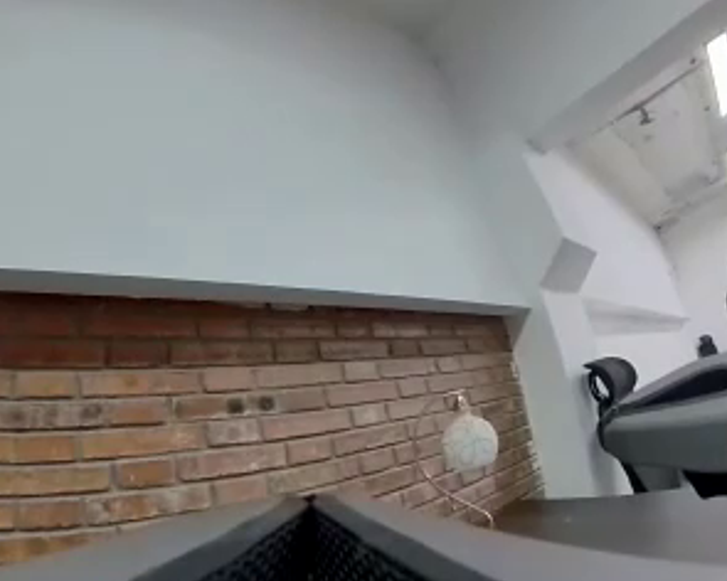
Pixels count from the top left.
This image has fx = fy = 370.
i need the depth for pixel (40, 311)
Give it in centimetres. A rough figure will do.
Looks like 56 centimetres.
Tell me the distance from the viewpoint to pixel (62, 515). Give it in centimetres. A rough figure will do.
That's 45 centimetres.
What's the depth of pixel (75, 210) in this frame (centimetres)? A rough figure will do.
Estimated at 56 centimetres.
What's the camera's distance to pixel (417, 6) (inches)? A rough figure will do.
Roughly 76 inches.
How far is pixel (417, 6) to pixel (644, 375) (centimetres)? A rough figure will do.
Approximately 305 centimetres.
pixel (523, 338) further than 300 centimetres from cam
no
